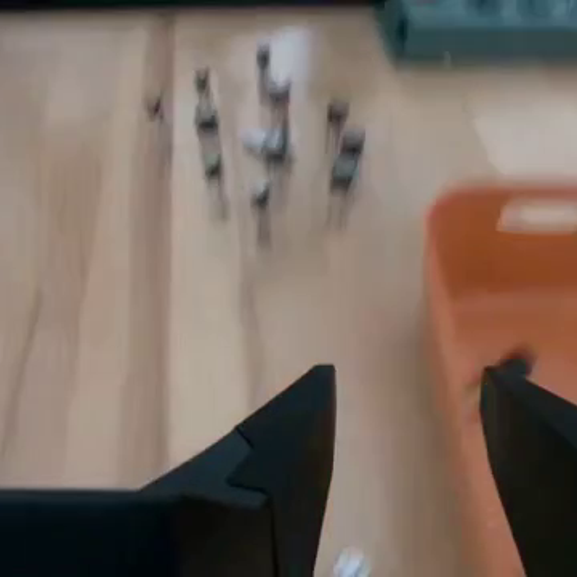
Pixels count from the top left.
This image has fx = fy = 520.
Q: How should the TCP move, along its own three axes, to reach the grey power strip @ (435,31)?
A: The hand-frame displacement from the fingertips to the grey power strip @ (435,31) is 2.1 inches to the right, 4.3 inches up and 15.9 inches forward.
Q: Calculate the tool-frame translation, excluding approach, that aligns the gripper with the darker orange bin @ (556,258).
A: Move 3.9 inches to the right and 1.2 inches down.
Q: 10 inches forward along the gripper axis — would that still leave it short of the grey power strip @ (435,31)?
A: Yes
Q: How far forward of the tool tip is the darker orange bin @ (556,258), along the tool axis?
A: 7.4 inches from the fingertips.
